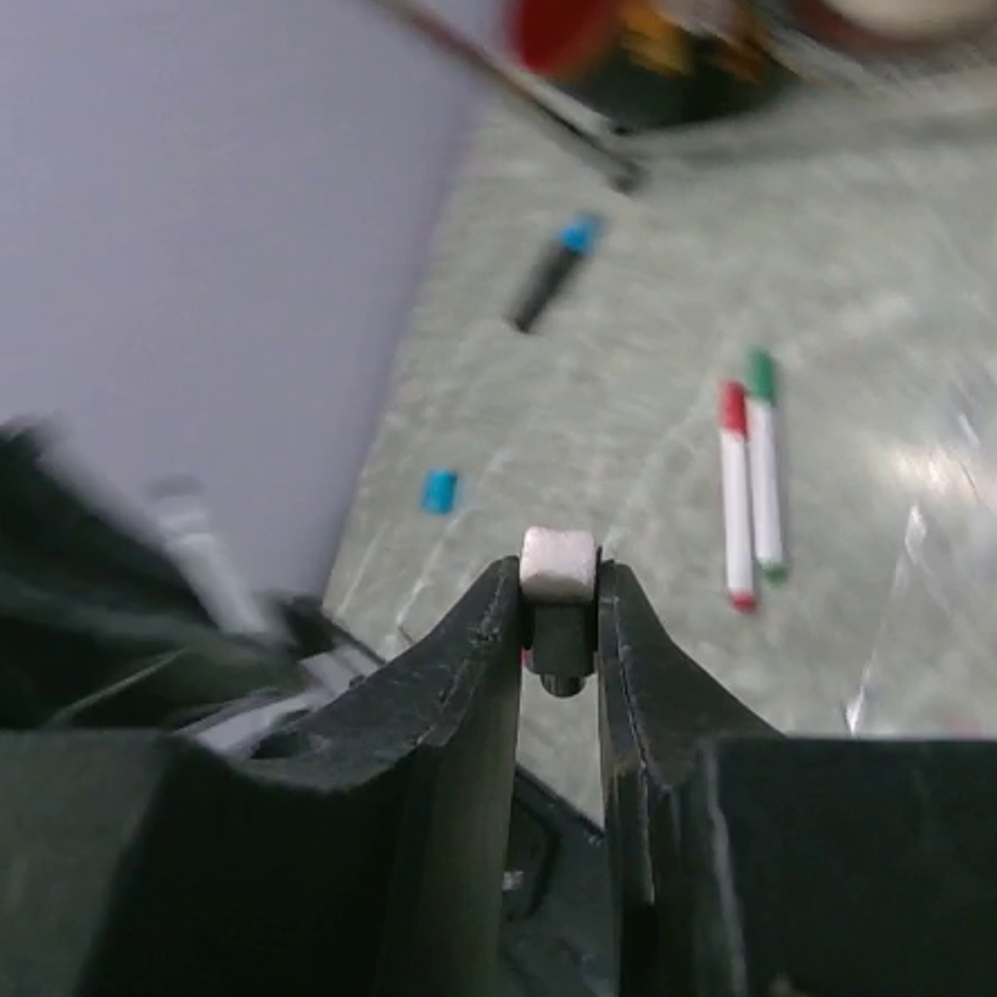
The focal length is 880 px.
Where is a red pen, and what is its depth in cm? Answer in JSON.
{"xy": [731, 491], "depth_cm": 46.5}
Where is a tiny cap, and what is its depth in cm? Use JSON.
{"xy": [556, 563], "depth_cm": 13.4}
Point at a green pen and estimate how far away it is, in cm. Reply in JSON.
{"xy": [765, 458], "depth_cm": 45.5}
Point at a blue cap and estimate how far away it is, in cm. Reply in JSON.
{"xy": [442, 491], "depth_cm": 66.0}
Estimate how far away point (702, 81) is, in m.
0.48
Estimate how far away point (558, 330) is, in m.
0.62
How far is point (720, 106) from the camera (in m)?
0.50
